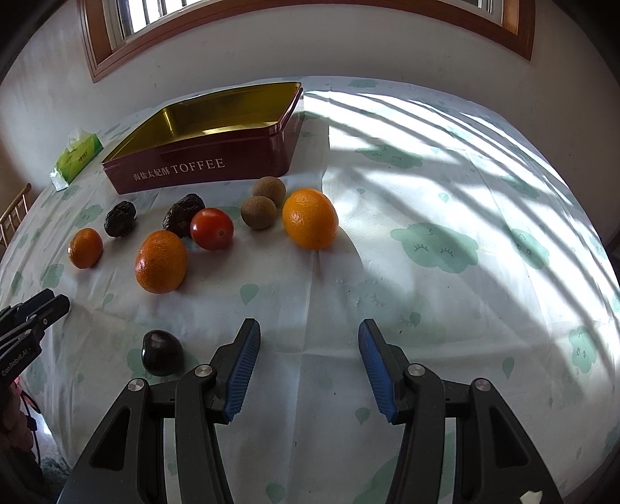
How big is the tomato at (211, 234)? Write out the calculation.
Actual size ≈ 2.9 cm
Opposite edges: (211, 207), (211, 251)
Apparent size = 251 - 207 = 44 px
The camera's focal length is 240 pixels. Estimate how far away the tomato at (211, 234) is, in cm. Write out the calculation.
Distance from the camera = focal length * actual size / apparent size = 240 * 2.9 / 44 = 15.8 cm
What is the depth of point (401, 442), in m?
0.09
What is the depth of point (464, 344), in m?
0.12
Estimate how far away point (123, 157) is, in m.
0.18
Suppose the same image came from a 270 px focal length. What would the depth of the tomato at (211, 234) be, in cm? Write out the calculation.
Distance from the camera = focal length * actual size / apparent size = 270 * 2.9 / 44 = 17.8 cm
